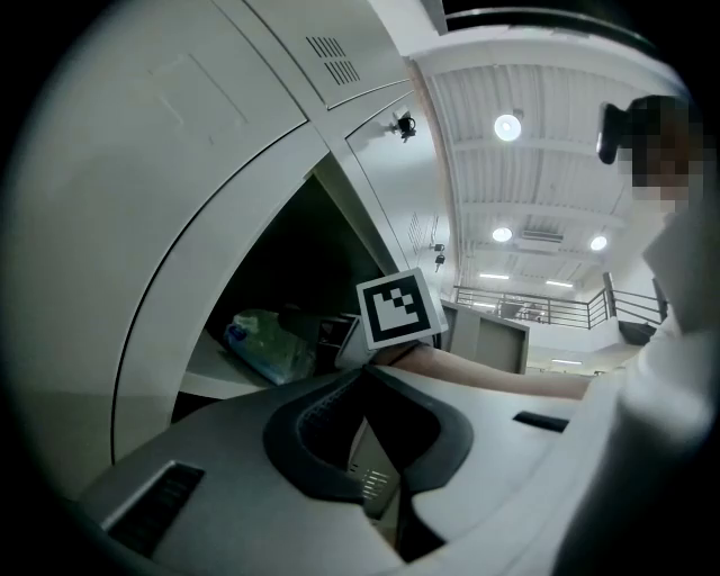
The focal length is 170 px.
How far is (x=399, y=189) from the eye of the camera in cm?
23.8

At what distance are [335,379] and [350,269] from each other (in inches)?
9.62

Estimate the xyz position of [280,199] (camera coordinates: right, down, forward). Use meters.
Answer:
(-0.053, -0.058, 0.098)

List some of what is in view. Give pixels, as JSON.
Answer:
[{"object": "shelf", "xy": [208, 381]}]

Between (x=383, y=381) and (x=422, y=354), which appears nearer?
(x=383, y=381)

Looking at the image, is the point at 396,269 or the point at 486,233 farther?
the point at 486,233

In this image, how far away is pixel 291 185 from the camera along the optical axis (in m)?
0.10

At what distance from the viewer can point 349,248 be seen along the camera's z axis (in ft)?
0.80

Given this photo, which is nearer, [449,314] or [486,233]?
[449,314]

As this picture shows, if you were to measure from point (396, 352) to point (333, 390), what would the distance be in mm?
93

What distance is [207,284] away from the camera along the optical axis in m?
0.07

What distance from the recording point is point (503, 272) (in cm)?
467.7

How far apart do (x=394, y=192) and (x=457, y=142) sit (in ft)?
13.84

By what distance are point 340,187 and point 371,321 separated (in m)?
0.13

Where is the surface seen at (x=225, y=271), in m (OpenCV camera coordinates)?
(-0.075, -0.009, 0.079)

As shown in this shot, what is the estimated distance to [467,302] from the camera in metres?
4.48

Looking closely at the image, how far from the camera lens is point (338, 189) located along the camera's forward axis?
154 mm

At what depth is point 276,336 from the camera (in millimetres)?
224
